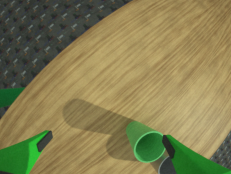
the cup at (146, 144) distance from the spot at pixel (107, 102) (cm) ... 13.9
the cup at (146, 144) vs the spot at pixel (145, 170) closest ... cup at (146, 144)
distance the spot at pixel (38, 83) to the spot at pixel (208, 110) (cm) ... 52.7
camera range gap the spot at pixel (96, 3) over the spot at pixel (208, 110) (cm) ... 81.3
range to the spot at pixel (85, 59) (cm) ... 32.0
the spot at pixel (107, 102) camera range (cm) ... 33.1
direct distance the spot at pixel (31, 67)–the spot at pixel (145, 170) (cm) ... 126.1
